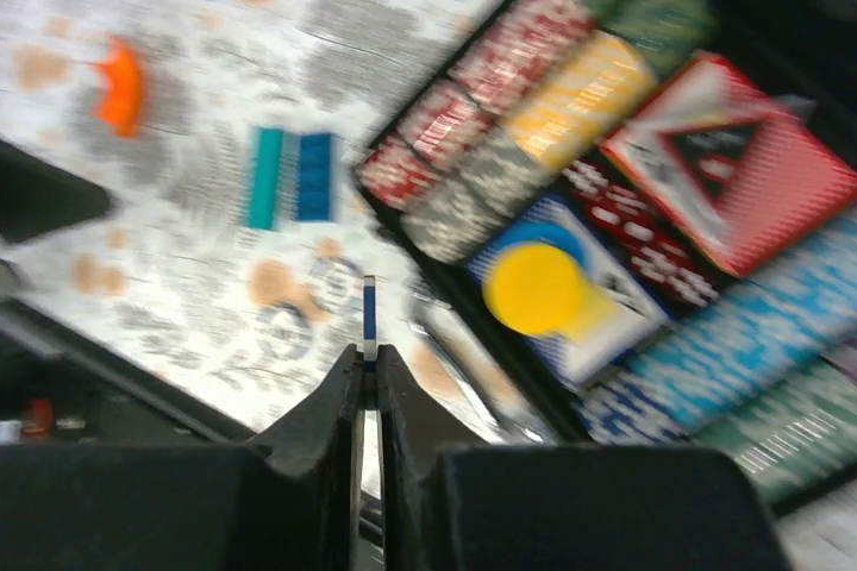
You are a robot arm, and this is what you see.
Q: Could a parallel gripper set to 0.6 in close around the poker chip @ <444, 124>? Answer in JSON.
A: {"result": false}
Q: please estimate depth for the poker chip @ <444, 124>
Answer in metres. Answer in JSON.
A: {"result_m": 0.292}
